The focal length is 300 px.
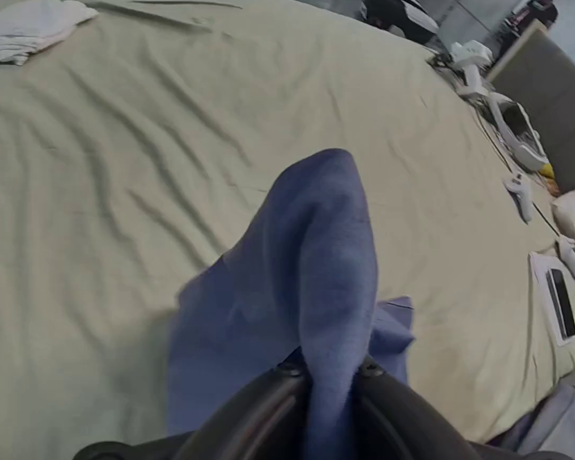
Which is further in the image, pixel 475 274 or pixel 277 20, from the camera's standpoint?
pixel 277 20

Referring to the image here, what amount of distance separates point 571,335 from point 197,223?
0.73 meters

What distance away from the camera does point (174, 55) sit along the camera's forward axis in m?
0.44

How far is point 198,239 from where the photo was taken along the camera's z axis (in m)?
0.30

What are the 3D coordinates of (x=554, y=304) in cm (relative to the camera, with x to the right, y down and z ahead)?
(54.3, 16.2, 43.8)

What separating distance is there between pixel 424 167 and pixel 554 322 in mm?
420

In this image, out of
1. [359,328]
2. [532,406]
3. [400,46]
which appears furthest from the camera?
[400,46]

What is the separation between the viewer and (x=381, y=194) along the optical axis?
422mm

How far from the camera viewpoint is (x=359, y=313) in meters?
0.09

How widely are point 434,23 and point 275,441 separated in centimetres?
306.4

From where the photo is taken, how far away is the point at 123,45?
1.383 ft

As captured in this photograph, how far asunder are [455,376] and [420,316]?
3.71 inches

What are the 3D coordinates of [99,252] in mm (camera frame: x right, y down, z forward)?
(-188, 23, 264)

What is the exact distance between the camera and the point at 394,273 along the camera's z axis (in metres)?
0.36

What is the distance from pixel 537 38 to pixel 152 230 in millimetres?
1412

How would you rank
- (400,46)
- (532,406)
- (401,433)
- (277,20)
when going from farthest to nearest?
(400,46)
(277,20)
(532,406)
(401,433)

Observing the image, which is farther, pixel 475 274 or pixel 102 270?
pixel 475 274

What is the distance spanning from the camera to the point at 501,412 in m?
0.29

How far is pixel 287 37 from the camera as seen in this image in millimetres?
588

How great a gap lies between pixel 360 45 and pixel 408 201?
0.53m

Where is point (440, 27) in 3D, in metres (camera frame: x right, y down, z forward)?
(1.695, -2.388, 2.652)

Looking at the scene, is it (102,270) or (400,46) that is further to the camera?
(400,46)

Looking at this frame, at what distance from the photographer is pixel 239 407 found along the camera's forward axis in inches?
2.80
